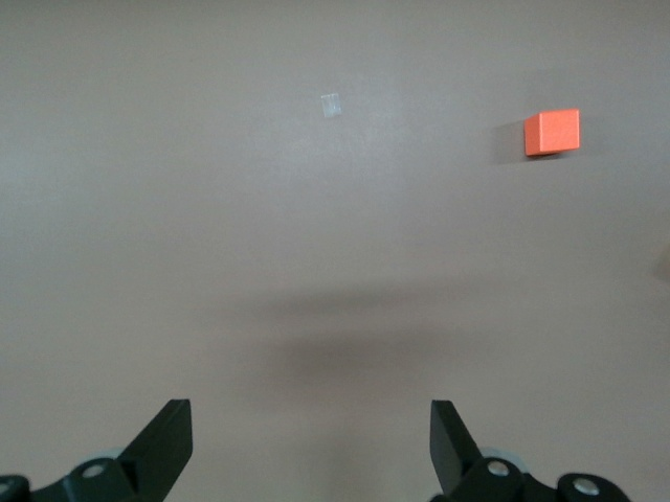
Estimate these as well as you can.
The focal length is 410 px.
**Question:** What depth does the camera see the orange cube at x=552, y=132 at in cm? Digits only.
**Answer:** 51.1

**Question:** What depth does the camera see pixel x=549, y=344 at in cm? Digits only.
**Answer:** 59.5

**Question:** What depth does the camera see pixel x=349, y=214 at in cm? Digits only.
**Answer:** 58.0

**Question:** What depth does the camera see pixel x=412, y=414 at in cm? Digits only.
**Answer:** 61.9

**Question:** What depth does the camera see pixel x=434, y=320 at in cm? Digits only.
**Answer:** 59.7

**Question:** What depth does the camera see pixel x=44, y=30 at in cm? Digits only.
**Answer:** 56.0

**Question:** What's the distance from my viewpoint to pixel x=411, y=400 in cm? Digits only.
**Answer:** 61.5

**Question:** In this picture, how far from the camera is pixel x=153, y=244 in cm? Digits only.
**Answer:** 59.8

